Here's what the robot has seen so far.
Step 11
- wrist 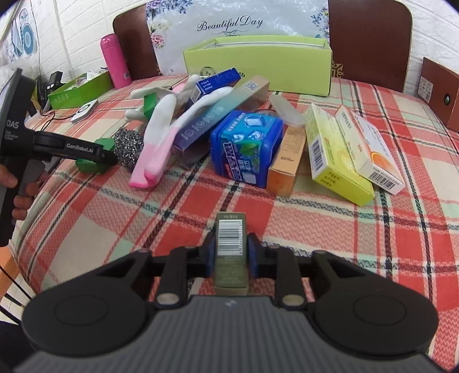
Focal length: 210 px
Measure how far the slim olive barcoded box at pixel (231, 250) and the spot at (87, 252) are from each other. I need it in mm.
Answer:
156
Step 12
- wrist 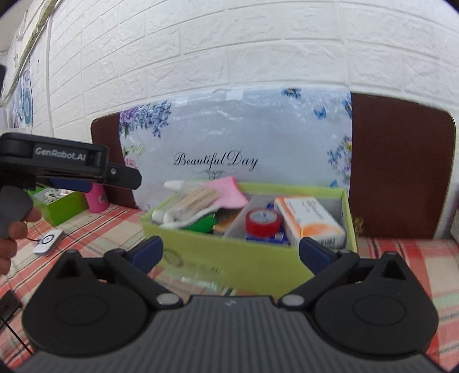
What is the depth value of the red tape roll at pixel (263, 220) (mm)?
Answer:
266
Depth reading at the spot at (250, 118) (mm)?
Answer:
335
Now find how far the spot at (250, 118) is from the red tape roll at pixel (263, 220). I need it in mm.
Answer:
168
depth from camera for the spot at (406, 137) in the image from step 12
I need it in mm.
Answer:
243
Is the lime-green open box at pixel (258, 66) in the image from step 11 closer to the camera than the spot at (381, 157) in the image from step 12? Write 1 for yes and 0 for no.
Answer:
0
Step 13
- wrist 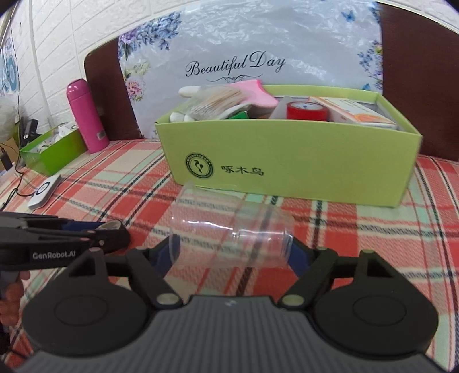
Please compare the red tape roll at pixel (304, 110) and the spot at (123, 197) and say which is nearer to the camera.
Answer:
red tape roll at pixel (304, 110)
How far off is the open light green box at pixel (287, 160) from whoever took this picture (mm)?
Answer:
199
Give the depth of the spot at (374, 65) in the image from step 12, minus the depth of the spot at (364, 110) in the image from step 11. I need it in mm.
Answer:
-60
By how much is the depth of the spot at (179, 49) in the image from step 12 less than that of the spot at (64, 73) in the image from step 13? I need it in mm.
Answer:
97
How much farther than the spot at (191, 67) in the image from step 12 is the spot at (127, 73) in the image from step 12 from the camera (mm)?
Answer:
59
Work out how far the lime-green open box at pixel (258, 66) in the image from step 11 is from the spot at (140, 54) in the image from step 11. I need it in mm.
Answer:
449
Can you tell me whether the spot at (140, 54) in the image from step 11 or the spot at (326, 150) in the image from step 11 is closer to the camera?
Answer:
spot at (326, 150) in the image from step 11
